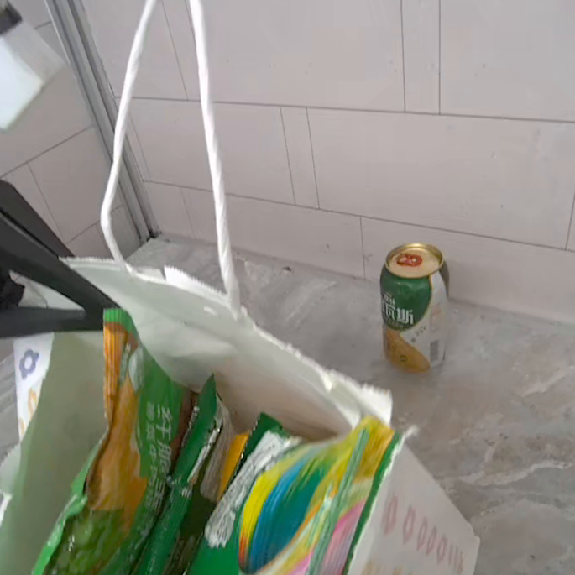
With the gripper camera view in mind, would the green-and-gold can at x=413, y=305 be narrower than 0.03 m? nope
Toward which side of the image, left or right, must the green-and-gold can at x=413, y=305 move to be horizontally centred? left
